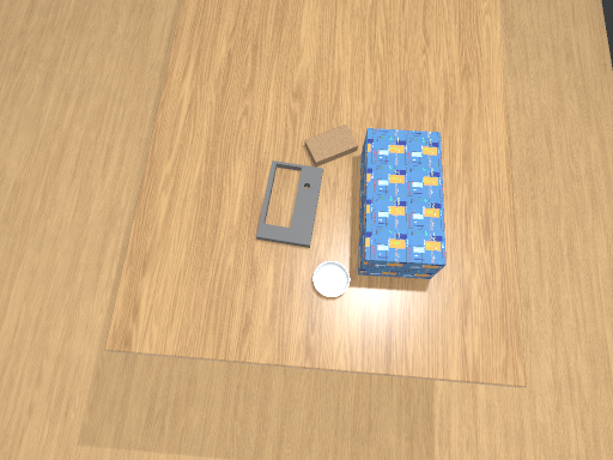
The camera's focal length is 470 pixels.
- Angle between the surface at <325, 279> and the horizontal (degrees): 0°
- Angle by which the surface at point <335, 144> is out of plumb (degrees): 90°
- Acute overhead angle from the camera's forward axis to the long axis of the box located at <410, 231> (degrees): 2°
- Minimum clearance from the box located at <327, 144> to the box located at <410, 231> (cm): 1.1 centimeters
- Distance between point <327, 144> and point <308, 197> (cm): 11.0 centimeters
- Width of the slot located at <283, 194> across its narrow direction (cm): 4.7 centimeters
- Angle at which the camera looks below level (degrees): 71°
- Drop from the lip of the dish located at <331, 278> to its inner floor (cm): 1.0 centimeters
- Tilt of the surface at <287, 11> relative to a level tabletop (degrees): 0°
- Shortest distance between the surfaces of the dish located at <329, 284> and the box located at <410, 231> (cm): 1.7 centimeters
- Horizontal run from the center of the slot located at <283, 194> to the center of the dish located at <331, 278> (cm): 17.5 centimeters
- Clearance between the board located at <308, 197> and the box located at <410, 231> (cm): 7.0 centimeters
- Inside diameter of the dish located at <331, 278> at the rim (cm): 5.8 centimeters
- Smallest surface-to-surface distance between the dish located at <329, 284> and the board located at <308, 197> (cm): 3.8 centimeters
